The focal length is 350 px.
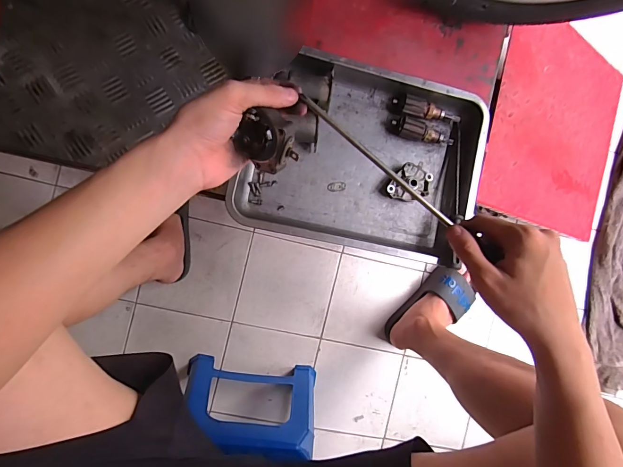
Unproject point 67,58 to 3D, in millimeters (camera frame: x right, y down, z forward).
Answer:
(-366, -262, 542)

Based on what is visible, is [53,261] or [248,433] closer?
[53,261]

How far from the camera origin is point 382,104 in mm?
603

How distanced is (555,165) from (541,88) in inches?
6.55

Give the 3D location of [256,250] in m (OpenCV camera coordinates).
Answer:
(-0.120, 0.037, 0.770)

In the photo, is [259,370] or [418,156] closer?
[418,156]

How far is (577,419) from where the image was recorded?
25.5 cm

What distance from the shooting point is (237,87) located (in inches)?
10.80

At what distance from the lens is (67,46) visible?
21.33 inches

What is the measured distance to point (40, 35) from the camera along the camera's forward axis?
1.765 ft

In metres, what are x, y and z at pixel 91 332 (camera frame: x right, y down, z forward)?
(-0.437, 0.198, 0.717)

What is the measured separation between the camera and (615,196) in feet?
2.739

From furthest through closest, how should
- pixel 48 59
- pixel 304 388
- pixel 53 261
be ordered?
pixel 304 388 > pixel 48 59 > pixel 53 261

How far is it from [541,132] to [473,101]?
0.229m

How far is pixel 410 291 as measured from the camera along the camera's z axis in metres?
0.807

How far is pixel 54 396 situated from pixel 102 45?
1.662 feet

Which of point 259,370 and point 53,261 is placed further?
point 259,370

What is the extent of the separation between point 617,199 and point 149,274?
1.047 meters

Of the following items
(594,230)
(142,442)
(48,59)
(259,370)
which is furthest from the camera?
(594,230)

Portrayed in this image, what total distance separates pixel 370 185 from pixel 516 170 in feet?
1.024

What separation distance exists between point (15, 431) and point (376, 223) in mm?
496

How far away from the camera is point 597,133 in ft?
2.643

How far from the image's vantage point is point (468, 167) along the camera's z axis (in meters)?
0.582
